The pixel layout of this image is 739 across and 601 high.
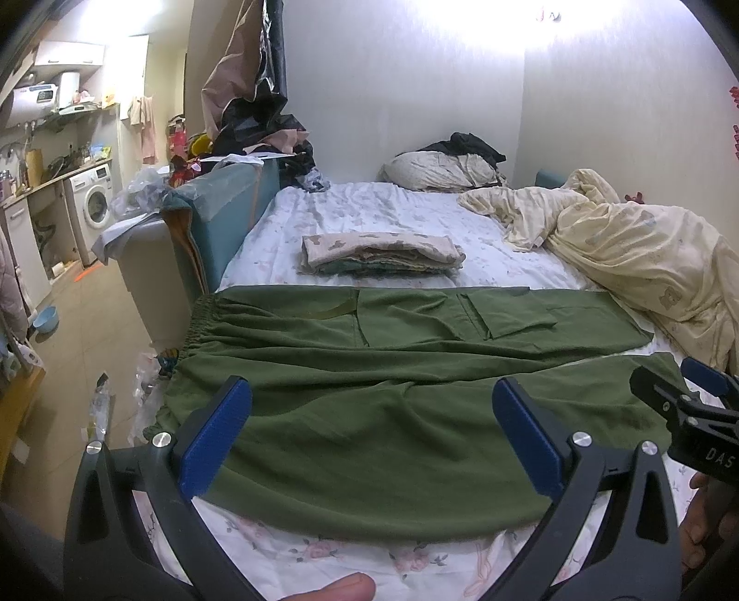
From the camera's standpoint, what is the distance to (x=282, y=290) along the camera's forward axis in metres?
0.485

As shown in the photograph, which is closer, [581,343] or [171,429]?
[171,429]

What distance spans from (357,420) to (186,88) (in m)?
1.845

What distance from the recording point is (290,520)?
0.194 m

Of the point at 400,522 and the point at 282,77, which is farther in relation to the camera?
the point at 282,77

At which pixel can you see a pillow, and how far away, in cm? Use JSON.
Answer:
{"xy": [439, 171], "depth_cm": 138.7}

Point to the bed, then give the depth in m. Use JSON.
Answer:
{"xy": [370, 217], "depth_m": 0.953}

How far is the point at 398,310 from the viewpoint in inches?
19.58

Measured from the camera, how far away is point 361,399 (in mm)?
295

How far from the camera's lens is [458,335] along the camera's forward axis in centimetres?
44.2

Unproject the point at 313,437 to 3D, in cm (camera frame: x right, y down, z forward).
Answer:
(-5.7, 14.2, 25.7)

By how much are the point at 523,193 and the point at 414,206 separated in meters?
0.464

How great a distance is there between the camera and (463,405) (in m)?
0.310

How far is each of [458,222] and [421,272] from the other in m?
0.494

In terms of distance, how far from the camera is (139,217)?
0.581 metres

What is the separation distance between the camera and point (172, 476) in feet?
0.166

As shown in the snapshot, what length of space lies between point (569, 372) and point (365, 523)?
0.367 m

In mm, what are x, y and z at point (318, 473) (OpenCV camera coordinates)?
(-50, 172, 235)

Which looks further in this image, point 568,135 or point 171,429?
point 568,135
